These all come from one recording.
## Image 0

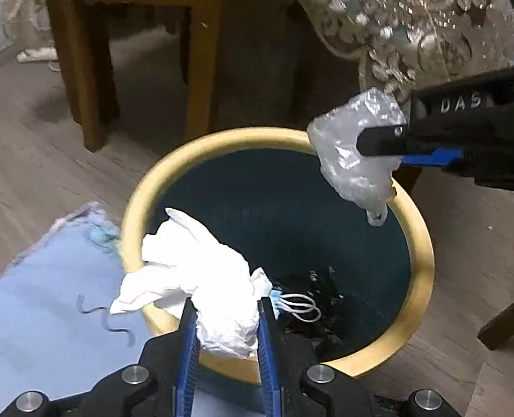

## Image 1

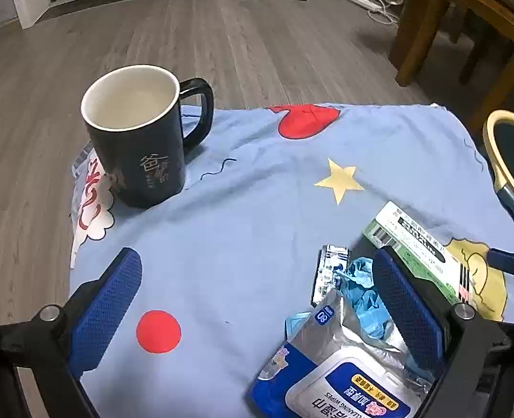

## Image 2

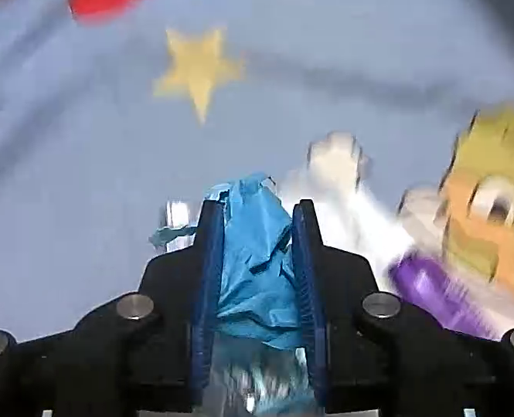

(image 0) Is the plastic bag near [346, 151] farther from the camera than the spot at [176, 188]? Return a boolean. false
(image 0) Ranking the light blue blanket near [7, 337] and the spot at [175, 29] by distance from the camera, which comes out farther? the spot at [175, 29]
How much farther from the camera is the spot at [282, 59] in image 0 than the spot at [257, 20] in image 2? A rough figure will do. 0.75 m
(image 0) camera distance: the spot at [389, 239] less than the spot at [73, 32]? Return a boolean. true
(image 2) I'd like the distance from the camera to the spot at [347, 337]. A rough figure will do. 0.08 m
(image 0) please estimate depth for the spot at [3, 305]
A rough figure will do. 0.22 m
